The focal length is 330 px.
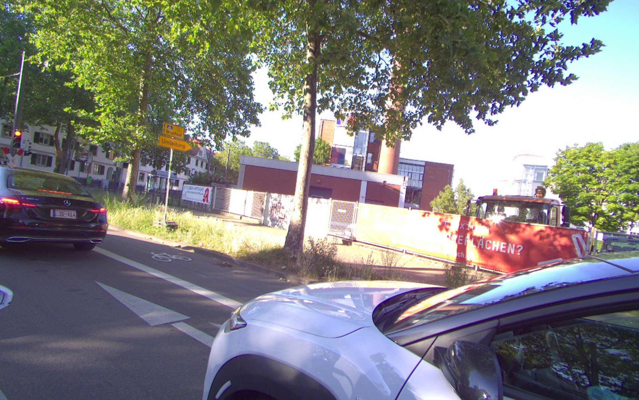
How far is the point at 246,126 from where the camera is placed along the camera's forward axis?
18352 mm

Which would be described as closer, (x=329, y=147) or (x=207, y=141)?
(x=207, y=141)

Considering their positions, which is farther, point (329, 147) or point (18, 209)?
point (329, 147)

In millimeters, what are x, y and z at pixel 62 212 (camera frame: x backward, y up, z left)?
(-5604, -59, 4418)

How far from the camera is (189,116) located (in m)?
18.3

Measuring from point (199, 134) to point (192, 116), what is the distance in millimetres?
1054

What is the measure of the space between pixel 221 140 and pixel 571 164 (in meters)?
26.6

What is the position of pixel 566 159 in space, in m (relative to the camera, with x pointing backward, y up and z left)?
(-25.80, 3.76, -19.28)

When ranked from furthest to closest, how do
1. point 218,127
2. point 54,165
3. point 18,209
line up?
1. point 54,165
2. point 218,127
3. point 18,209

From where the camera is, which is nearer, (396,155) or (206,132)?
(206,132)

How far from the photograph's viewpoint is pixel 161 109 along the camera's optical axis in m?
21.6

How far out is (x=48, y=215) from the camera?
543cm

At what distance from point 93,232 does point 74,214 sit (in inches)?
18.7

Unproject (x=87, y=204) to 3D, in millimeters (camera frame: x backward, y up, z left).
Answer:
(-5837, 70, 4147)

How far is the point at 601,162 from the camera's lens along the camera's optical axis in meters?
24.9

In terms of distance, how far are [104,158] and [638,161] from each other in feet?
226

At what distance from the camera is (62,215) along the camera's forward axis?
18.3ft

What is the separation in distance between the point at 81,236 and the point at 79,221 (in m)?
0.25

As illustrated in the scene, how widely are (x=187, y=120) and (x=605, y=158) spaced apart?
2937 centimetres

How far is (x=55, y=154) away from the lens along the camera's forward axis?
49.1 meters

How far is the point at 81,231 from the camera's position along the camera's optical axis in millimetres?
5817

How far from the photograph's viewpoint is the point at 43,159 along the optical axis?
48.4 metres

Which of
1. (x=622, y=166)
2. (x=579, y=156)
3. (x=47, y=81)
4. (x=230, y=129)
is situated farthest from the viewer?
(x=47, y=81)
